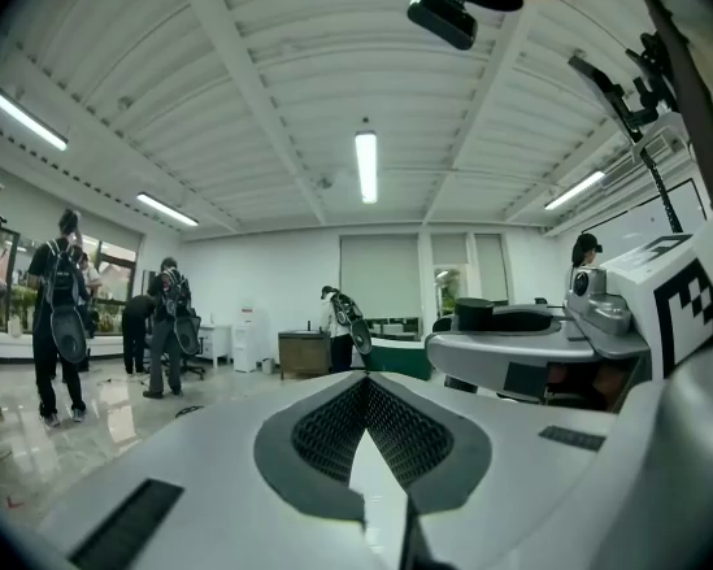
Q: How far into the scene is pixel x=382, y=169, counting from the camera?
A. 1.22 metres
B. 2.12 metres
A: B
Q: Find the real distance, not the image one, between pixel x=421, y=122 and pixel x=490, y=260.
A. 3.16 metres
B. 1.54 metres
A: A
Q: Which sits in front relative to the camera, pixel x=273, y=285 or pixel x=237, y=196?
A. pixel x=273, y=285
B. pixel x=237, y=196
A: B
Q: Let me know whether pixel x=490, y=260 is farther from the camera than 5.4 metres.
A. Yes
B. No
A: B
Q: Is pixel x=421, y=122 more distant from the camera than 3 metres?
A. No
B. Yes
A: A
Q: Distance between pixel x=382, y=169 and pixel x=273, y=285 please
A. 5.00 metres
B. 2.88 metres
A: B
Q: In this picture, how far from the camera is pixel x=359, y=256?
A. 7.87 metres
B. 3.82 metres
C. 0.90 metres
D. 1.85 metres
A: B
